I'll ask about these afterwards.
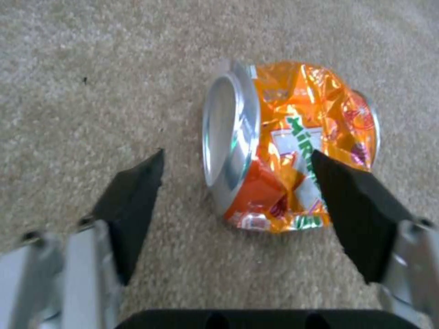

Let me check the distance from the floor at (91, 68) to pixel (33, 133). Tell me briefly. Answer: My estimate is 0.051 metres.
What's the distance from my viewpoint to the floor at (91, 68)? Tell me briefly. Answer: It's roughly 0.158 metres from the lens.
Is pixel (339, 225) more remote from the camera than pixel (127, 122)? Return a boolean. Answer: False
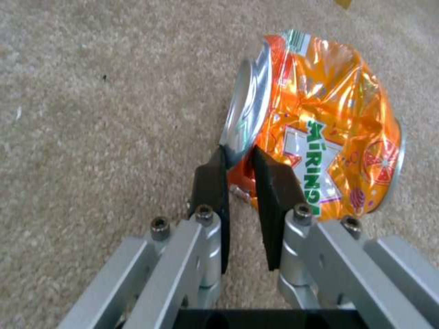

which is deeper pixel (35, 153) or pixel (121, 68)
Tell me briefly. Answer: It's pixel (121, 68).
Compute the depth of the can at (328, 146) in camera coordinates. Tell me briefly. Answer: About 0.133 metres from the camera.
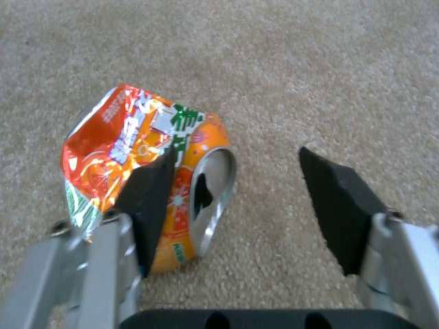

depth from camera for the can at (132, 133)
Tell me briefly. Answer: About 0.136 metres.
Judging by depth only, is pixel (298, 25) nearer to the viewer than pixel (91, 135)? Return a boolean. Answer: False
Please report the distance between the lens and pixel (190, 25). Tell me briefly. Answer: Around 0.322 metres.
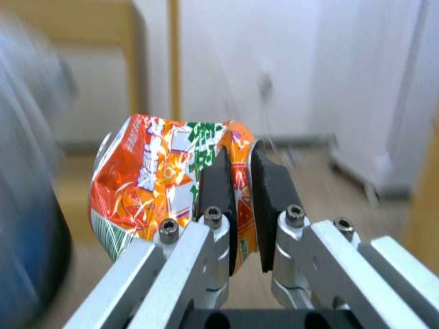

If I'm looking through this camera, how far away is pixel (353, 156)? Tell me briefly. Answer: Pixel (353, 156) sits about 0.993 metres away.
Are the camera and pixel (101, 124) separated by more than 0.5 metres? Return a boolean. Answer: True
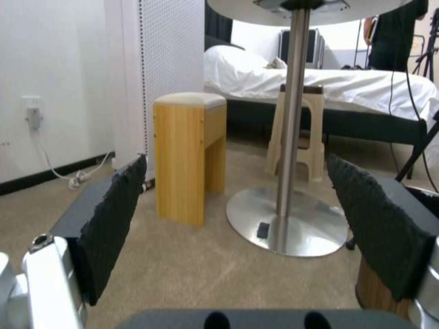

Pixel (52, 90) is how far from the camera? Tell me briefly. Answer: About 1.301 metres from the camera.
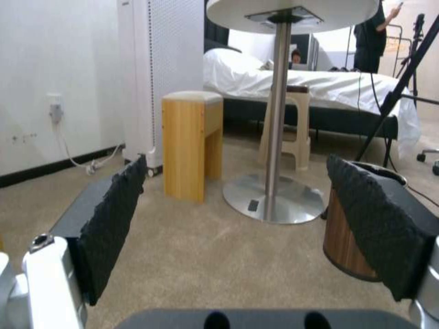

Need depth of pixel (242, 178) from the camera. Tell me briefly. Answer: Looks like 1.477 metres.
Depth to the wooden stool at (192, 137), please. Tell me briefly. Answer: Somewhere near 1.136 metres.
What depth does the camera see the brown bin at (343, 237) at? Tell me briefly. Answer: 0.794 metres or so.
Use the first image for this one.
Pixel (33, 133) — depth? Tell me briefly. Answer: Around 0.131 metres.
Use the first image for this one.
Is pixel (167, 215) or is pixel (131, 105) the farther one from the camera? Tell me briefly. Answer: Probably pixel (131, 105).
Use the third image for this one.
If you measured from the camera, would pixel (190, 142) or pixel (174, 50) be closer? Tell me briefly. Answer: Pixel (190, 142) is closest.
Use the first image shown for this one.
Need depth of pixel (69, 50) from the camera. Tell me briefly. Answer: Estimated at 0.159 metres.
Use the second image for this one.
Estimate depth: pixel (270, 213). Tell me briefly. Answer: Roughly 0.095 metres from the viewpoint.
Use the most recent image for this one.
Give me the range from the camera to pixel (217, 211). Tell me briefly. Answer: Roughly 1.128 metres.
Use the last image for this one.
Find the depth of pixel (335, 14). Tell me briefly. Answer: Maybe 0.964 metres.
